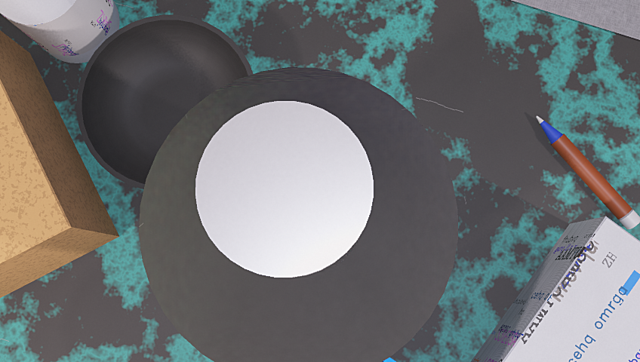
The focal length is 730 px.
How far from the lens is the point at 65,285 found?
0.429m

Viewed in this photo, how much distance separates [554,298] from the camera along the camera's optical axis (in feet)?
1.218

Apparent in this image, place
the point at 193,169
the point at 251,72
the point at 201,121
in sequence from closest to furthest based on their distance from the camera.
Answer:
the point at 193,169 < the point at 201,121 < the point at 251,72

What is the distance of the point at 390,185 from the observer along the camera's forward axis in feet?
0.525

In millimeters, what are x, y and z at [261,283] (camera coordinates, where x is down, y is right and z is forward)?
(21, -12, 149)

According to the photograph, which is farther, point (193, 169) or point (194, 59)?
point (194, 59)

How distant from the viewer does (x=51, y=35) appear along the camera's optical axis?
39.6cm

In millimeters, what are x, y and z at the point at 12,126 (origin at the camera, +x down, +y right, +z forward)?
(-27, -149, 354)

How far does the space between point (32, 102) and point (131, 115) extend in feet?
0.202

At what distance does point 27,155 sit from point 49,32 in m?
0.078

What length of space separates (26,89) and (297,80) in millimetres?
256

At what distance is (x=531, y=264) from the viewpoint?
1.410ft

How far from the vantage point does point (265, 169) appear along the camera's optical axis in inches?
4.84

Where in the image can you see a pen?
(591, 176)

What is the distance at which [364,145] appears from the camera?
0.159m

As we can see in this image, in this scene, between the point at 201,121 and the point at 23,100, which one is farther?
the point at 23,100

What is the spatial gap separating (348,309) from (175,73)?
0.308 meters

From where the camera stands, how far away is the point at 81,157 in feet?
1.434
